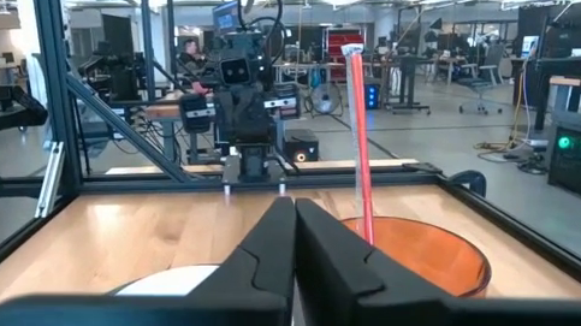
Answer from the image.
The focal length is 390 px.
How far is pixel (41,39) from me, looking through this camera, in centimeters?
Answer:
Roughly 66 cm.
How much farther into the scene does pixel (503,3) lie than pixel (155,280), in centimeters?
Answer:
441 cm.
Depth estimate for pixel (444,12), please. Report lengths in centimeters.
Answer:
Roughly 473 cm from the viewpoint.
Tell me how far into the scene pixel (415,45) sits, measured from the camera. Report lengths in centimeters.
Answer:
476 cm.
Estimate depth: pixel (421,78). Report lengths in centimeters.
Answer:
Its depth is about 502 cm.
